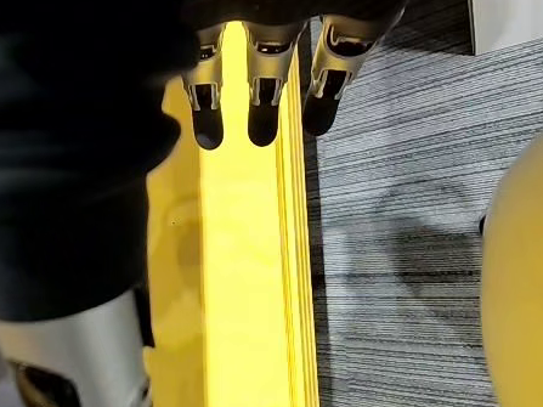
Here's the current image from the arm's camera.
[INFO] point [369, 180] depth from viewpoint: 65 cm
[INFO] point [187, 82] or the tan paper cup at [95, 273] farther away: not in view
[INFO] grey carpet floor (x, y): [406, 260]
